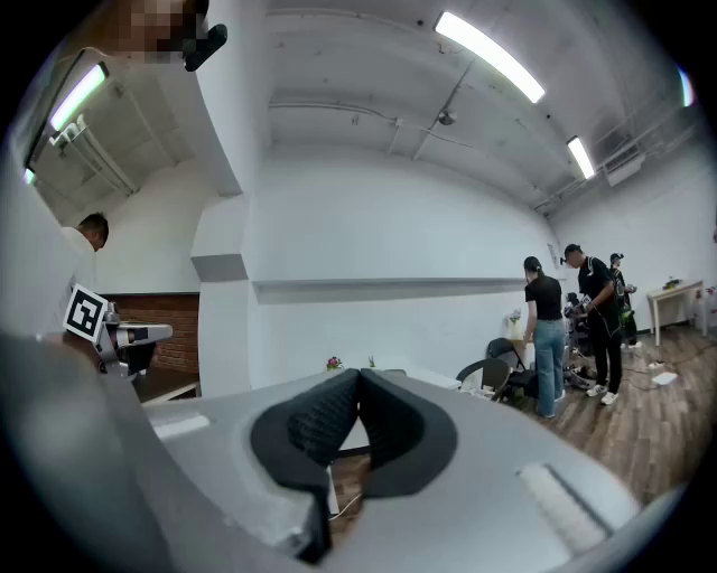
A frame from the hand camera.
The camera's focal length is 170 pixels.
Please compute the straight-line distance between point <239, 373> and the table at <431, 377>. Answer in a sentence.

The real-world distance between point <239, 373> and the table at <431, 377> is approximately 1.28 meters.

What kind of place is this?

It is an indoor room with white walls and a wood-look floor.

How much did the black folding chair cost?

Can't tell from the photo.

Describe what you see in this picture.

A fisheye view past a gripper's black fingers shows a white-walled room with several people standing around, some chairs, tables and a device with a black-and-white square marker on the left.

